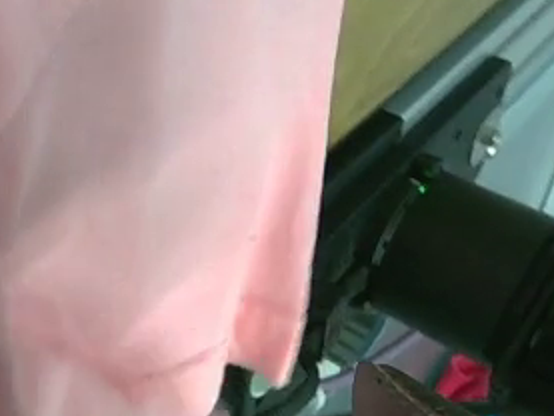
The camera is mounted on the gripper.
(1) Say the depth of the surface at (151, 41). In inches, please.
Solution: ~5.7 inches
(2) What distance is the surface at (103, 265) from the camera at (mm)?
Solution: ~159 millimeters
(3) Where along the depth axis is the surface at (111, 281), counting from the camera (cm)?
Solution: ~16.3 centimeters
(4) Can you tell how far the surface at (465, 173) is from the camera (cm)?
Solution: ~39.7 centimeters
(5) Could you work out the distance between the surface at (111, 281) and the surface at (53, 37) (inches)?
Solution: ~2.3 inches
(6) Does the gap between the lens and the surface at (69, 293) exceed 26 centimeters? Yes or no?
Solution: no
